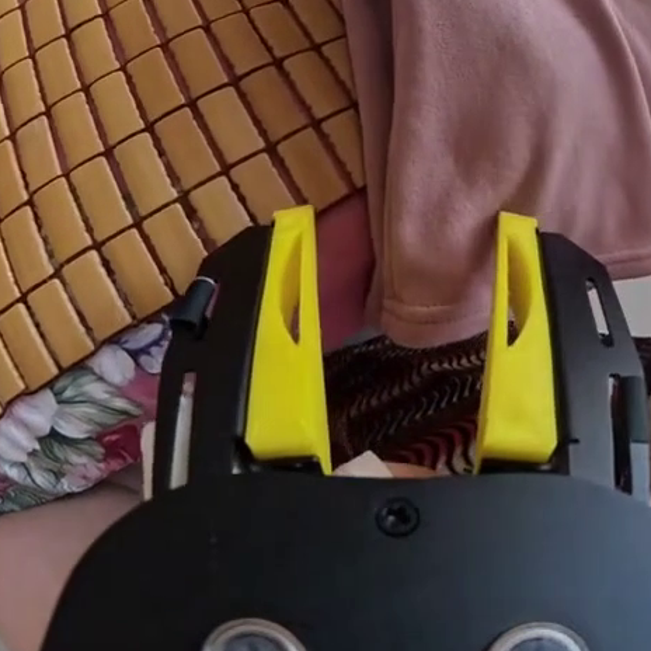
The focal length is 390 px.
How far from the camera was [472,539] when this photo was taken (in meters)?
0.051

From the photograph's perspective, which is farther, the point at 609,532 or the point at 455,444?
the point at 455,444

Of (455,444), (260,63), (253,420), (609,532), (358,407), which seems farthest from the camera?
(358,407)

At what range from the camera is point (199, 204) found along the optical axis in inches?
7.78

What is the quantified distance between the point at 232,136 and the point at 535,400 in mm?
192

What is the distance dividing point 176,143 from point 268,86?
2.38 inches

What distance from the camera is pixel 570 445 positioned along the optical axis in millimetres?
62

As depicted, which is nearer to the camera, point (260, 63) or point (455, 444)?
point (260, 63)

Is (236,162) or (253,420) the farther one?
(236,162)

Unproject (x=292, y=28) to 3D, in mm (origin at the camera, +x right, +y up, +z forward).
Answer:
(-28, 170, 191)

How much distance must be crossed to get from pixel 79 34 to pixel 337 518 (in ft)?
0.886

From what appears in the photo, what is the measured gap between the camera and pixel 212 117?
7.58 inches

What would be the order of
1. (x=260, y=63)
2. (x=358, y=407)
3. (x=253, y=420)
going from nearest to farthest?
1. (x=253, y=420)
2. (x=260, y=63)
3. (x=358, y=407)

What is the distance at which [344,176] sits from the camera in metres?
0.204

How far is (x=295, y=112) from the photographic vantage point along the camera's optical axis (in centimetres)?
19.7

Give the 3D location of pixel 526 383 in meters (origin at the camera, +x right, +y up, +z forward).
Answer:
(0.038, -0.013, 0.072)

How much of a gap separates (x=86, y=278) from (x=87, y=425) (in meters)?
0.088

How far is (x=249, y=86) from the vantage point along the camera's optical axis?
0.193 meters

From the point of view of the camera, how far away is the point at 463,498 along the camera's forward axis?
0.055 metres

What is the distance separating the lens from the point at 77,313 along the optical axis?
0.649 feet

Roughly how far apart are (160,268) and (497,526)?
0.632 ft

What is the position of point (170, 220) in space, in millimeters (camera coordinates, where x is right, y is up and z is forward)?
(-82, 49, 197)

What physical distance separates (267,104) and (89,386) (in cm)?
18.6
